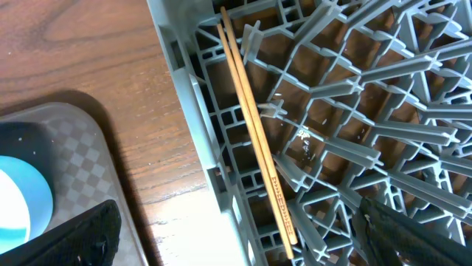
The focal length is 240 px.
How far is the fingertip position from the light blue bowl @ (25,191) in centimeters? Round it. Just the number.
=> 23
